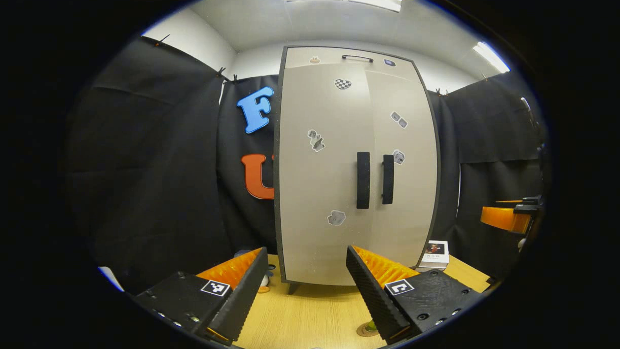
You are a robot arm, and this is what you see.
the point at 255,79 z-depth: 36.9 inches
the point at 282,256 / the point at 291,247 distance: 2.0 inches
depth to the point at 361,114: 14.9 inches
